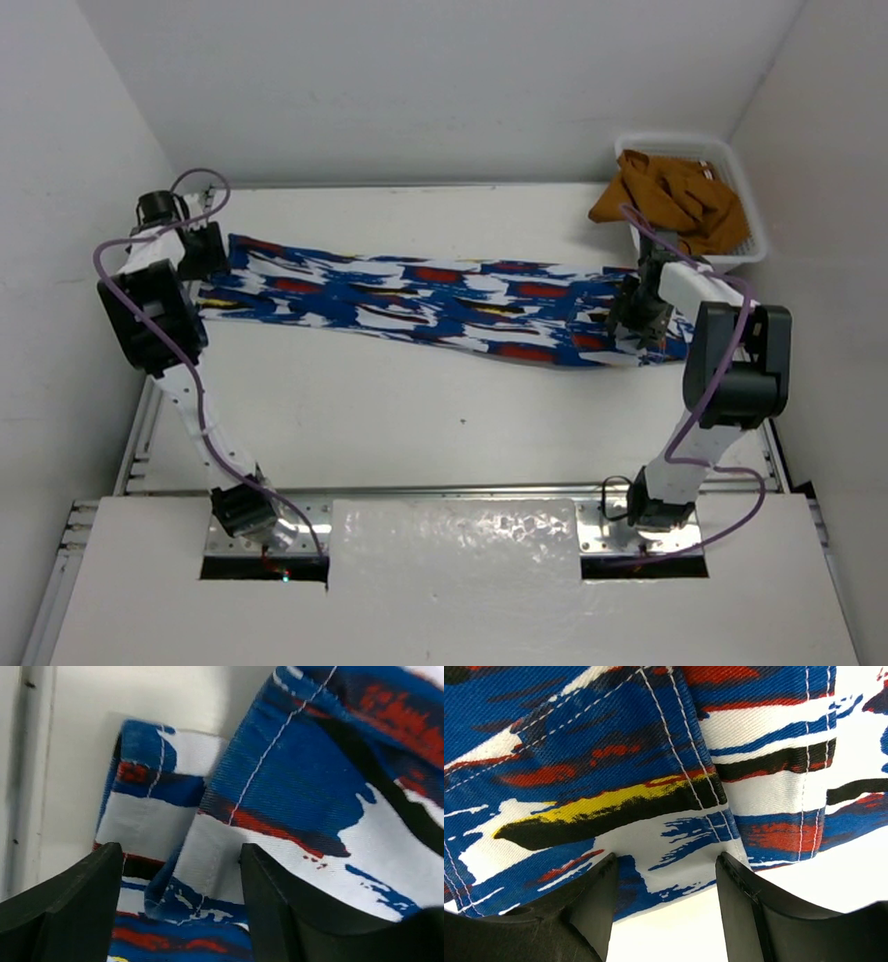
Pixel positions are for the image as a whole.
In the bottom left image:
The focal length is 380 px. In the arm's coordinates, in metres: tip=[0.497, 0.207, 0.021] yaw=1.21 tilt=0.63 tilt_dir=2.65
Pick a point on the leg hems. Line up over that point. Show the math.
Leg hems: pixel (289, 786)
Where the gripper would land: (174, 846)
Error right in the picture: about 0.044 m
Error up in the picture: about 0.025 m
Picture right, in the arm's axes = (cos(yaw), sin(yaw)) = (cos(1.21), sin(1.21)) = (0.353, 0.936)
Picture up, in the arm's axes = (-sin(yaw), cos(yaw)) = (-0.936, 0.353)
Move = error right * picture right + error up * picture up = 0.044 * (0.353, 0.936) + 0.025 * (-0.936, 0.353) = (-0.008, 0.050) m
Target = tip + move = (0.497, 0.207) + (-0.008, 0.050) = (0.489, 0.257) m
Distance to move = sqrt((-0.008)^2 + 0.050^2) = 0.051 m
Already lined up (within 0.02 m)? 0.051 >= 0.02, so no
